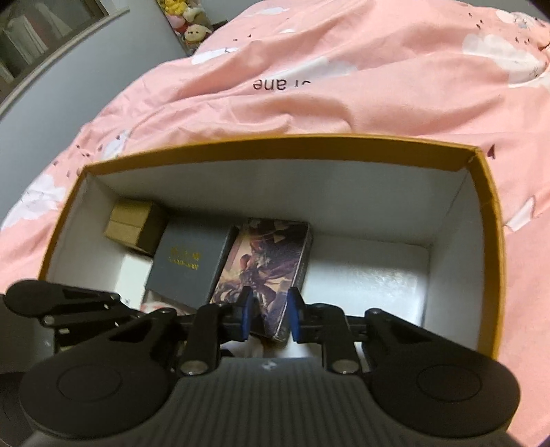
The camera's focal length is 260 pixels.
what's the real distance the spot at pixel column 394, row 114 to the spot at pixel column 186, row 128 20.8 cm
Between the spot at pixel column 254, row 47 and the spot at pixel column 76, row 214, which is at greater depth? the spot at pixel column 254, row 47
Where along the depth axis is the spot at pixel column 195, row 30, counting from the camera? 129.9 cm
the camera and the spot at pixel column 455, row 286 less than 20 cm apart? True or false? true
